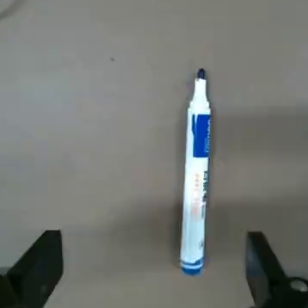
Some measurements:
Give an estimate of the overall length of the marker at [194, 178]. around 137 mm
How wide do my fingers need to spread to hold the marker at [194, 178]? around 17 mm
